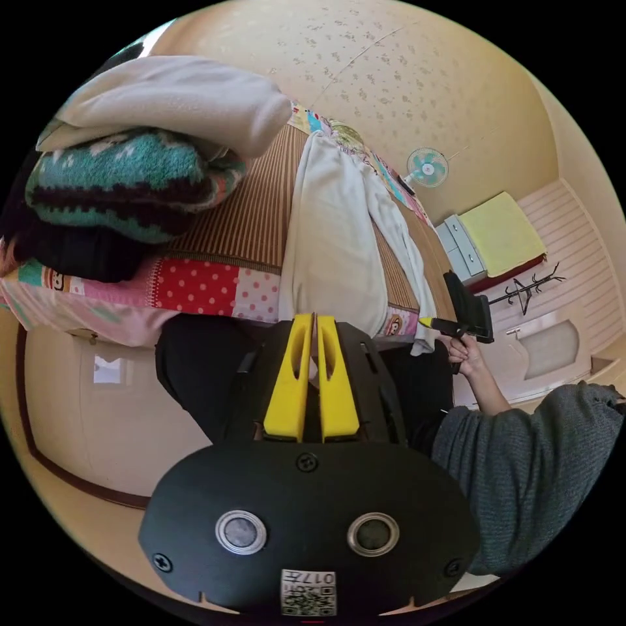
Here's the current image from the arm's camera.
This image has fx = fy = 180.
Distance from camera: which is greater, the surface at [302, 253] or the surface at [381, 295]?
The surface at [381, 295]
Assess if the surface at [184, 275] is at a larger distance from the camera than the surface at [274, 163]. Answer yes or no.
No
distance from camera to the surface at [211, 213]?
0.343m
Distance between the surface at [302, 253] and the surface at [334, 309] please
0.166m
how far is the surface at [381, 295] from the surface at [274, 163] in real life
0.632m
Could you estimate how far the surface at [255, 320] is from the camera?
0.383m
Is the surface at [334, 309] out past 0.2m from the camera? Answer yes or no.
Yes
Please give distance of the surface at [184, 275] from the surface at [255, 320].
0.173m
